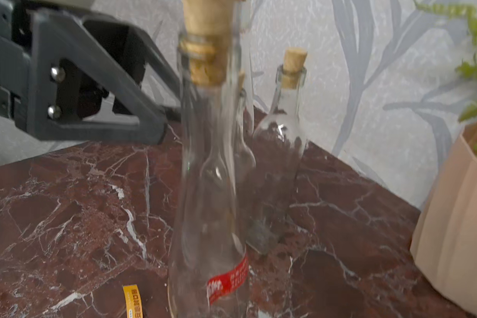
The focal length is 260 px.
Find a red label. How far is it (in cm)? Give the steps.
Position in the image: (227, 277)
Edge pixels: (207, 294), (248, 267)
Size in pixels = √((248 − 207)² + (294 − 267)²) = 49 px
Real size ≈ 3.5 cm
Depth = focal length × real size / size in pixels = 260 × 3.5 / 49 = 18.6 cm
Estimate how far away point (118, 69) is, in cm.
14.1
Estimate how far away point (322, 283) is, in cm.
37.6
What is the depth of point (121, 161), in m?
0.59
